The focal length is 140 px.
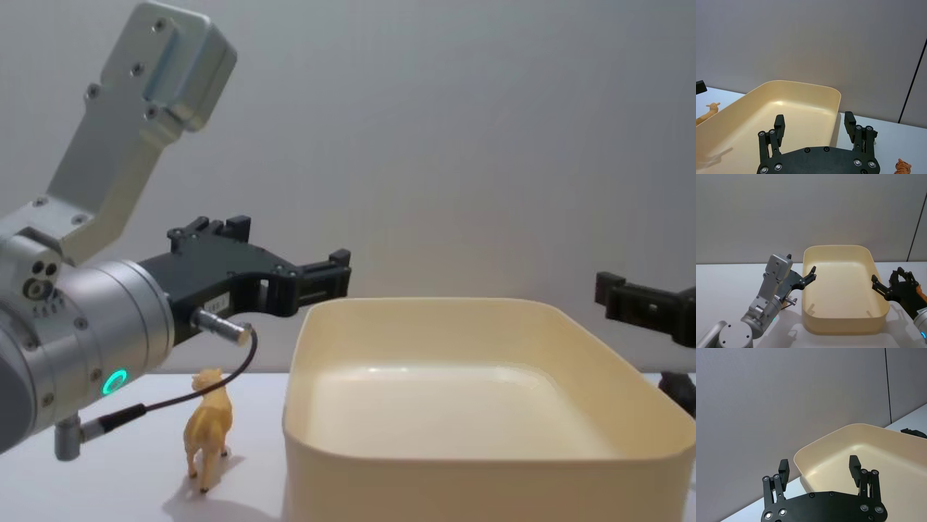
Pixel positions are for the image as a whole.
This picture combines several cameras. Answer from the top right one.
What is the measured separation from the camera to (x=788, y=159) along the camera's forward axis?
0.107m

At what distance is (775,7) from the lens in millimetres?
399

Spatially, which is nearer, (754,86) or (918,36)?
(918,36)

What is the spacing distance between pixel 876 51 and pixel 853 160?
337mm

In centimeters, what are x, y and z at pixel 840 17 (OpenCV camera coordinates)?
(7.3, -17.8, 36.4)

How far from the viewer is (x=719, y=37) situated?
494 mm

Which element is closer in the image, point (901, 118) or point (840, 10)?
point (840, 10)

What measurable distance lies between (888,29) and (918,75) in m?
0.142

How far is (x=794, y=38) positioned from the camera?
420mm

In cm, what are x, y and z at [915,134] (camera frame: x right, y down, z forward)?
(28.5, 13.0, 38.7)

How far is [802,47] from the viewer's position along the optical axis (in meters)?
0.424

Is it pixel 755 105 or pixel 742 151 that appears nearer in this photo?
pixel 742 151

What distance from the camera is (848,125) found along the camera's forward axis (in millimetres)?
163

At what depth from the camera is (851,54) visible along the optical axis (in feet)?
1.289

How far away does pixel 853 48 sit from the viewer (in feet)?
1.266

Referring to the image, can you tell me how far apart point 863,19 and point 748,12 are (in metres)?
0.337

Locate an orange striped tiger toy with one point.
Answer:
(902, 167)

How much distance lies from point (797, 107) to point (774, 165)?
0.372 metres
